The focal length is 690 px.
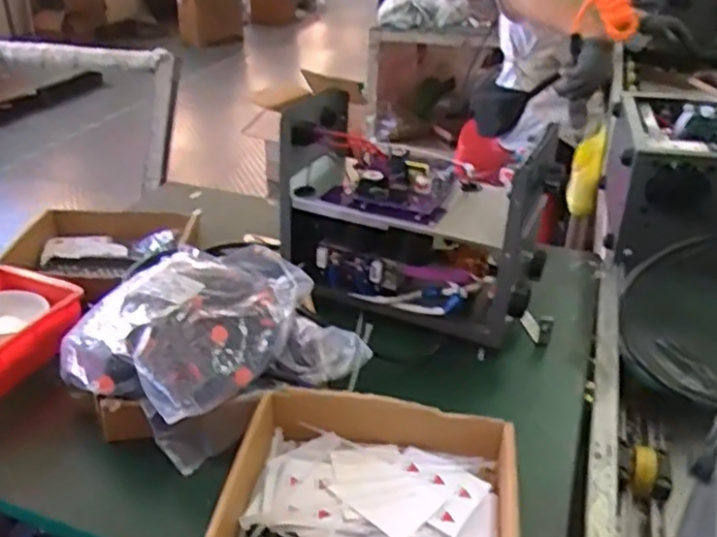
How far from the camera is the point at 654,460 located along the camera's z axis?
68.0cm

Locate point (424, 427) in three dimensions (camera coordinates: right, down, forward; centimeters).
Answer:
(5.7, 14.0, 61.1)

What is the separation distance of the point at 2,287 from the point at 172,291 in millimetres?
262

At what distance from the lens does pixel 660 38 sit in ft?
7.429

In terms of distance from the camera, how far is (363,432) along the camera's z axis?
2.049 feet

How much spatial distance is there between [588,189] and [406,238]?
0.987 meters

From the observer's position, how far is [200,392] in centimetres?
56.5

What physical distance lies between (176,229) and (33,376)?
11.77 inches

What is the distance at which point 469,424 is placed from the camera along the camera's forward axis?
602mm

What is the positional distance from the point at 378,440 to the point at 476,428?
0.287 feet

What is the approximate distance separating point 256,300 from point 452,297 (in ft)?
0.785

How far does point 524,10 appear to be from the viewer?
1748mm

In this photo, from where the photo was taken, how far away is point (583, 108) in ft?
5.614

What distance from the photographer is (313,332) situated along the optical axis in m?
0.682

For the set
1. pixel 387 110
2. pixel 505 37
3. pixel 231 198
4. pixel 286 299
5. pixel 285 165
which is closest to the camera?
pixel 286 299

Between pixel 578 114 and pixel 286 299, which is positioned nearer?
pixel 286 299

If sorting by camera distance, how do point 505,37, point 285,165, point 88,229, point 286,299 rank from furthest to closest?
1. point 505,37
2. point 88,229
3. point 285,165
4. point 286,299

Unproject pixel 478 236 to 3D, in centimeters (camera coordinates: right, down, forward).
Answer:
(12.4, -3.4, 72.6)

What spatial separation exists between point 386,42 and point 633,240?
192.1cm

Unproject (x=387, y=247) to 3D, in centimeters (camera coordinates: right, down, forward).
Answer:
(3.3, -2.4, 79.6)

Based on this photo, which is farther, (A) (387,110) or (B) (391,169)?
(A) (387,110)

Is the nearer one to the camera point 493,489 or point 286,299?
point 493,489

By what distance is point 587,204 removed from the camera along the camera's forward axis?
163.9cm
